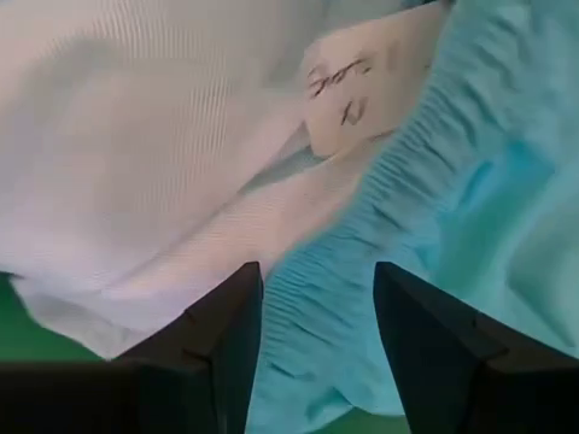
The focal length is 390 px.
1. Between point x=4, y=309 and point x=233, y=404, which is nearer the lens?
Point x=233, y=404 sits closer.
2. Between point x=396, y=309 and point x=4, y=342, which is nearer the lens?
Point x=396, y=309 sits closer.
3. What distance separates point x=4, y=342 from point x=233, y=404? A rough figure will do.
Roughly 6 inches in a straight line.
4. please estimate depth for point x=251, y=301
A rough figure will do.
It's about 3 inches away.
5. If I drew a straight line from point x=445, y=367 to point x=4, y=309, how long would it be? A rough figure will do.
7 inches or so.
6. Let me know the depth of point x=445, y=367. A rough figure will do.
Maybe 3 inches.
